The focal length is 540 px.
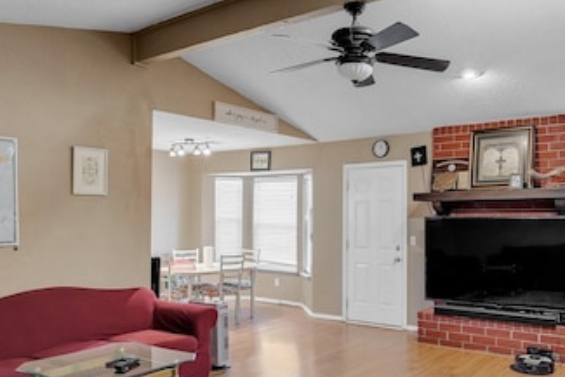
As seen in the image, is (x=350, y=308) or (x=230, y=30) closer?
(x=230, y=30)

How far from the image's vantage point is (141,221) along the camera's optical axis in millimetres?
4901

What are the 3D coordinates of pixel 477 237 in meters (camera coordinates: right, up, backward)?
(2.09, -0.52, -5.61)

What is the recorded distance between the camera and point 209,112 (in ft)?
18.3

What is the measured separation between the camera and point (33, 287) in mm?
4197

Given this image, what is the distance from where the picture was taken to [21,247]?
4152 millimetres

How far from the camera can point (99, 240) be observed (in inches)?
181

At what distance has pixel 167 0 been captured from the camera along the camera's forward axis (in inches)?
150

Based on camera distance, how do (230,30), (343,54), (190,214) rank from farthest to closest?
(190,214), (230,30), (343,54)

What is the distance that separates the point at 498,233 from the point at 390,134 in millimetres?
1781

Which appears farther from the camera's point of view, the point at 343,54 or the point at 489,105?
the point at 489,105

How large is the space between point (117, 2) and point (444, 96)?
10.1ft

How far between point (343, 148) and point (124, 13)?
3.55 metres

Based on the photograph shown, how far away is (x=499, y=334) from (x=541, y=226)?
116 cm

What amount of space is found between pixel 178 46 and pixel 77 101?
94 centimetres

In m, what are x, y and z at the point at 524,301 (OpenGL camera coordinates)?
(2.48, -1.16, -5.29)

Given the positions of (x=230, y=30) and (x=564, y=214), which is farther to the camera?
(x=564, y=214)

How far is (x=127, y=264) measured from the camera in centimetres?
478

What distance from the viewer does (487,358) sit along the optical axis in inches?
197

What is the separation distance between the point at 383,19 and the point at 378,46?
980 millimetres

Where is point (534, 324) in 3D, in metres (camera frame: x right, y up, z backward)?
(2.48, -1.33, -5.06)

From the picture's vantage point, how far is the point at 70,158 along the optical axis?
4.46 m

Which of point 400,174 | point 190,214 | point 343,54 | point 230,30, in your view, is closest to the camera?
point 343,54
